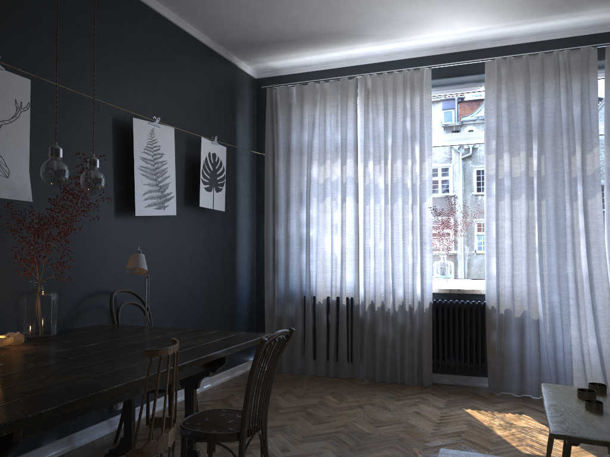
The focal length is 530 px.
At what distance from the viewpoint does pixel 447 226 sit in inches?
180

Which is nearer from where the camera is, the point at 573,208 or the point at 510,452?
the point at 510,452

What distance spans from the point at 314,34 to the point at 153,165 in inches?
71.8

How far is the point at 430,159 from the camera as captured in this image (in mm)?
4616

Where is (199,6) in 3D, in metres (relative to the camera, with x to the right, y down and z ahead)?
(-0.79, -1.73, 3.95)

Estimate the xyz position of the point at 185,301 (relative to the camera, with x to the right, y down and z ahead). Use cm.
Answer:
(-96, 52, 423)

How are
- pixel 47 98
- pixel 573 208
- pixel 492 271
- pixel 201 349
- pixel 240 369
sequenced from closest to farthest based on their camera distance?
pixel 201 349, pixel 47 98, pixel 573 208, pixel 492 271, pixel 240 369

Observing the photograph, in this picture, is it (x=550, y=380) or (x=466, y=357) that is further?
(x=466, y=357)

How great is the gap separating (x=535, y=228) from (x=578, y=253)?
37 centimetres

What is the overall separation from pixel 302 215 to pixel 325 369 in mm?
1468

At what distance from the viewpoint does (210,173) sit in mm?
4403

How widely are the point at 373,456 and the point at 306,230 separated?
2423 millimetres

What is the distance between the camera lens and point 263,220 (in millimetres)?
5364

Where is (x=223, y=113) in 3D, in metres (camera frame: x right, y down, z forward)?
(-0.74, -1.13, 4.83)

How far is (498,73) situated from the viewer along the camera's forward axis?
437cm

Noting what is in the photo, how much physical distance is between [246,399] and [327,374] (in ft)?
9.31

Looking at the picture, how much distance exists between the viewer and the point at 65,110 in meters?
3.11

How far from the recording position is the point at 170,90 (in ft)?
13.4

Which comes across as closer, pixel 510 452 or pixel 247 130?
pixel 510 452

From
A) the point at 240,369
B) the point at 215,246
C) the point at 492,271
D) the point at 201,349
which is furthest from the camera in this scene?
the point at 240,369

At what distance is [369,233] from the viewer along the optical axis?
4.74 meters

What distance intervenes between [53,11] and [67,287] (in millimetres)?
1600

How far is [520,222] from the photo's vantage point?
4296 mm
